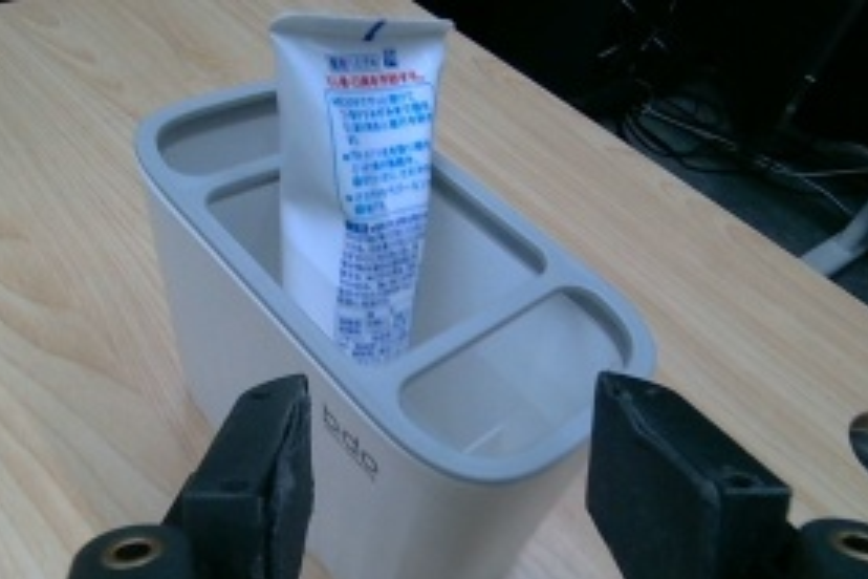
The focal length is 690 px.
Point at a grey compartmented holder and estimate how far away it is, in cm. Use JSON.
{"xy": [492, 379], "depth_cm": 21.0}
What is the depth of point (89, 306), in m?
0.30
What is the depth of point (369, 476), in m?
0.16
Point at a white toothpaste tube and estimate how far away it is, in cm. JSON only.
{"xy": [356, 64], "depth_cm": 16.1}
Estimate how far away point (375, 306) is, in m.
0.19
